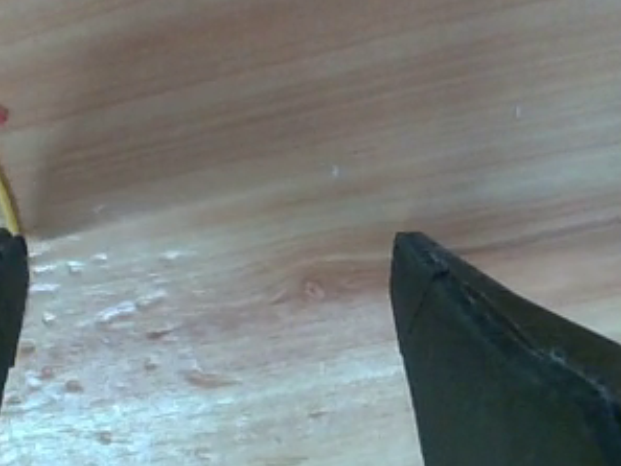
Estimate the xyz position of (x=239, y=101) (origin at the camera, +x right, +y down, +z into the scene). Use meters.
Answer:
(-0.013, -0.024, 0.146)

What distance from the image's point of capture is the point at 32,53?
0.464 ft

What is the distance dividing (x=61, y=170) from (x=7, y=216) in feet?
0.048

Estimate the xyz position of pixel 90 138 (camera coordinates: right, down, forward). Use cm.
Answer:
(-4.1, -1.7, 14.8)

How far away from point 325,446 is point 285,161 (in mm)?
61

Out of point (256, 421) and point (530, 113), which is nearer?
point (530, 113)

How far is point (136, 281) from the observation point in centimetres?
15.9

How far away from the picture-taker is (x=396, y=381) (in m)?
0.169

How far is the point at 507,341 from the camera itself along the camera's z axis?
0.100m

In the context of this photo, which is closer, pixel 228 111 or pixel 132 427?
pixel 228 111

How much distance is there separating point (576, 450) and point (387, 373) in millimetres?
86

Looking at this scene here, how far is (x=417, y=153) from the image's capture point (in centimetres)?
15.2

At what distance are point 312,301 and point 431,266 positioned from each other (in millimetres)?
36

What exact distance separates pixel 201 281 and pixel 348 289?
28 millimetres

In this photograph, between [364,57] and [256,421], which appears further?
[256,421]

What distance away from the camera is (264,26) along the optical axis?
14.2 cm

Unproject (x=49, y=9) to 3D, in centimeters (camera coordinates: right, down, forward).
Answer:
(-4.7, -4.0, 13.9)

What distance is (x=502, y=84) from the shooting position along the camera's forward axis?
0.148m

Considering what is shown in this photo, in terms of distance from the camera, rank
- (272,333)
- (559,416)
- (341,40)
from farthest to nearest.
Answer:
(272,333) > (341,40) > (559,416)

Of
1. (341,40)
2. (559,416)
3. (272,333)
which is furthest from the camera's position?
(272,333)

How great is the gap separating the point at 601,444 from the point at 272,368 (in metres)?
0.096

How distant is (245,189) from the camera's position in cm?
15.3

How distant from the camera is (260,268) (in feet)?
0.520
